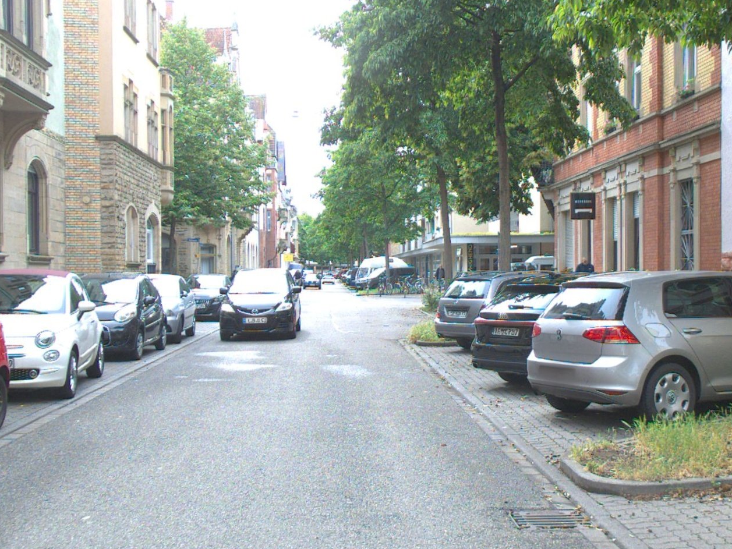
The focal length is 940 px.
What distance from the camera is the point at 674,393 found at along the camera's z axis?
884 centimetres

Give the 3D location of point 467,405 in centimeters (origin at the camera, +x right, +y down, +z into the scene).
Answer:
(118, 145, 1087)

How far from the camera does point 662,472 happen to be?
21.7 ft

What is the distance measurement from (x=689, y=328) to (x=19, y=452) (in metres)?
6.18

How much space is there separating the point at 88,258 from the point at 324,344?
12.3m

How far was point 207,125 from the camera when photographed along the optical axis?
51.4 m

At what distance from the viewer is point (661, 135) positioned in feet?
77.1

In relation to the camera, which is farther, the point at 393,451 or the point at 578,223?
the point at 578,223

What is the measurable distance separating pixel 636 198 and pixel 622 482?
66.5ft

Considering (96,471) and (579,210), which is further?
(579,210)

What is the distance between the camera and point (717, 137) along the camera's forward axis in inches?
795

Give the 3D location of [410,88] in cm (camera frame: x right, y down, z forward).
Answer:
(101, -397, 2105)

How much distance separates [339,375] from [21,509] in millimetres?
8239

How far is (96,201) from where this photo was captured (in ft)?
96.5

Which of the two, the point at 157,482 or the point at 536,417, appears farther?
the point at 536,417

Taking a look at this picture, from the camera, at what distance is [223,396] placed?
461 inches

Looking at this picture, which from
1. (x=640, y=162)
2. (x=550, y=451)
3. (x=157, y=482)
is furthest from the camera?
(x=640, y=162)

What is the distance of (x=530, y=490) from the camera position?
6.77 metres

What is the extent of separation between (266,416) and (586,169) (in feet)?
73.8

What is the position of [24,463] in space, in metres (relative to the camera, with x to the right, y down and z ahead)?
(-2.74, 1.45, 7.67)

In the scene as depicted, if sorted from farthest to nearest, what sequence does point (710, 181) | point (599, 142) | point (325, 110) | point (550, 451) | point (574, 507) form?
point (325, 110) > point (599, 142) > point (710, 181) > point (550, 451) > point (574, 507)

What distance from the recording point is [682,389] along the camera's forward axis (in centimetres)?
885

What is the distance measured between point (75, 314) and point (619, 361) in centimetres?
698
